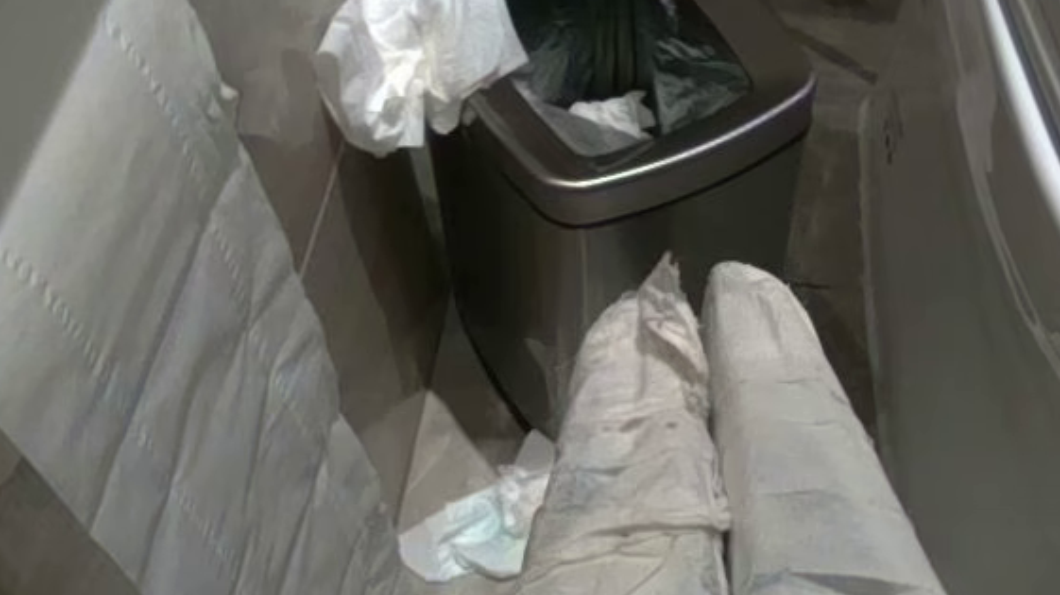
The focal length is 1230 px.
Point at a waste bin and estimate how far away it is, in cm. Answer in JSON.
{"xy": [581, 201], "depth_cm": 65.6}
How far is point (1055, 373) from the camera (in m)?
0.49
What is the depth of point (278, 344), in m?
0.33
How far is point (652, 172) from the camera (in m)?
0.65
